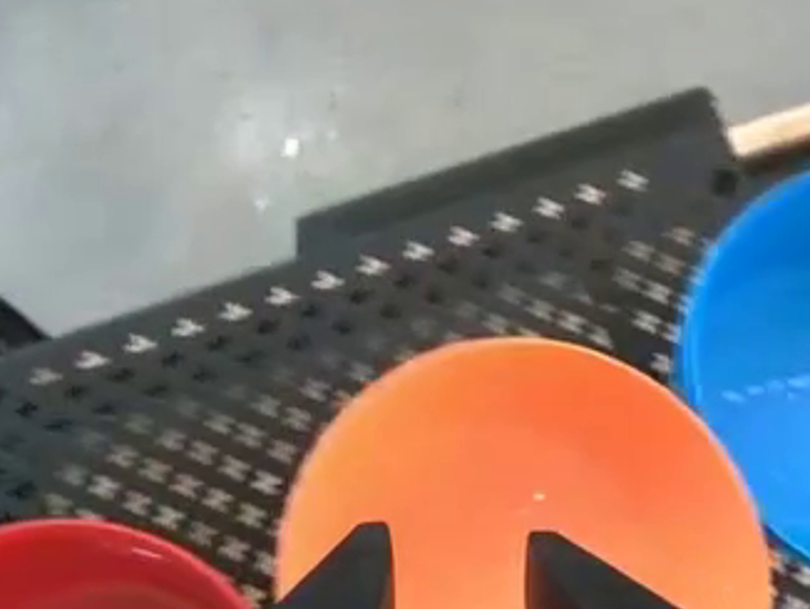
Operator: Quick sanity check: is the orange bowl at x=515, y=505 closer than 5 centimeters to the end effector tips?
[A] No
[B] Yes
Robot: A
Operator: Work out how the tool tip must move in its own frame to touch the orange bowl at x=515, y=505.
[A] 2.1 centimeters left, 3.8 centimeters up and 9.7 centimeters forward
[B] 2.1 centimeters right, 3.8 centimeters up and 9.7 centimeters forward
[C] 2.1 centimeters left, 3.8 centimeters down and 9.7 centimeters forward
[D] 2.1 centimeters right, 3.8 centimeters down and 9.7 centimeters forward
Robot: D
